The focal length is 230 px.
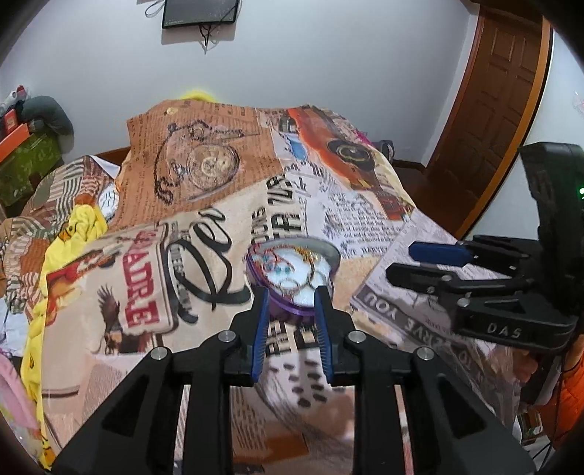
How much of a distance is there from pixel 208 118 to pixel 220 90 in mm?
801

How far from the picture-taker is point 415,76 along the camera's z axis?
125.5 centimetres

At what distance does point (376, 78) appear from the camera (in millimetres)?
1250

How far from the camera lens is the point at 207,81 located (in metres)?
1.02

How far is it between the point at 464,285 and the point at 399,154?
214.0 centimetres

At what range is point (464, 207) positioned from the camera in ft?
5.06

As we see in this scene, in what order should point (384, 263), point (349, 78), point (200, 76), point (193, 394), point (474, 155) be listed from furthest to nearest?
point (474, 155) > point (349, 78) > point (200, 76) > point (384, 263) > point (193, 394)

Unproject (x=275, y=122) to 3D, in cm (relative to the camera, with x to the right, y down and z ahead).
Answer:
(-5.6, -39.1, 70.3)

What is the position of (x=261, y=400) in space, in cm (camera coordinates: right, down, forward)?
(-2.5, 13.1, 14.7)

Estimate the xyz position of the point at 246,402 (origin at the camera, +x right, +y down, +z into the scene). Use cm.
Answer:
(-3.6, 13.1, 14.2)

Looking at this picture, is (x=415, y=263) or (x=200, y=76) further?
(x=200, y=76)

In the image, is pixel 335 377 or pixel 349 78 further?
pixel 349 78

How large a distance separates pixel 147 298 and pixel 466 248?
1.006 ft

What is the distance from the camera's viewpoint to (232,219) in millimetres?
327

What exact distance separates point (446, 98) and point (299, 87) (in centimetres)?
145.4

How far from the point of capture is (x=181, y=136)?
467 millimetres

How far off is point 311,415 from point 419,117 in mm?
2177

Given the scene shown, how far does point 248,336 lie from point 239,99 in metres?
1.43

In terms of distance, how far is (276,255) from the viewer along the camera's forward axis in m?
0.24

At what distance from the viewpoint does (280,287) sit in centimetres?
21.2

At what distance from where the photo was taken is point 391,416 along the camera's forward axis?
4.1 centimetres

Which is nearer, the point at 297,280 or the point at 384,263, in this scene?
the point at 297,280

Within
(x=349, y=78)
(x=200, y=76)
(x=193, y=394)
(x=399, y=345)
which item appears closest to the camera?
(x=193, y=394)
